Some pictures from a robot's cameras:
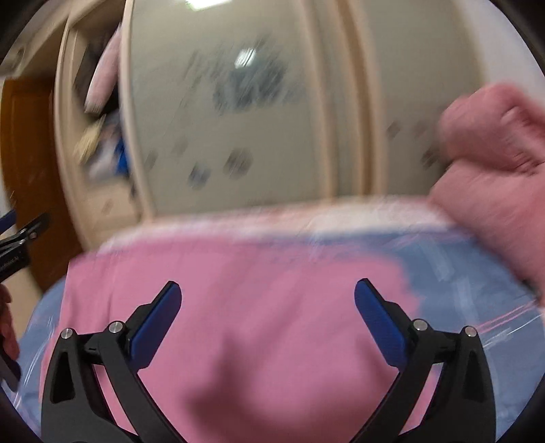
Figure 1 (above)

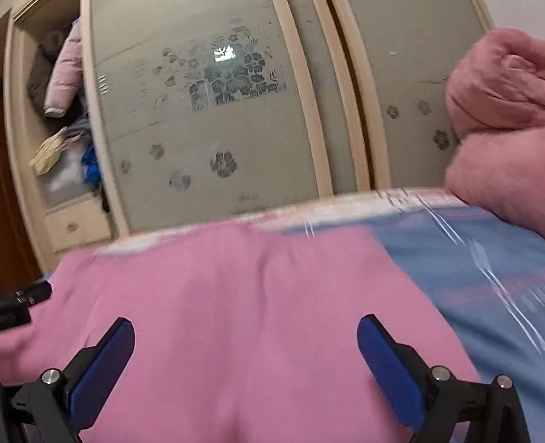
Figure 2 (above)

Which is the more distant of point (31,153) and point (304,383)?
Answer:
Point (31,153), I'd say.
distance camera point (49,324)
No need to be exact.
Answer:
The camera is 247 mm from point (49,324).
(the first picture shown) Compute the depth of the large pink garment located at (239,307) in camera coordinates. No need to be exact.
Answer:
The camera is 240 mm from the large pink garment located at (239,307).
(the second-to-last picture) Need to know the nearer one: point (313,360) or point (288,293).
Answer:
Looks like point (313,360).
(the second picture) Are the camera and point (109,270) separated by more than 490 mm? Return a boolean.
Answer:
False
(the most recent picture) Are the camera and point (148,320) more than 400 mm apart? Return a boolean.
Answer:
False
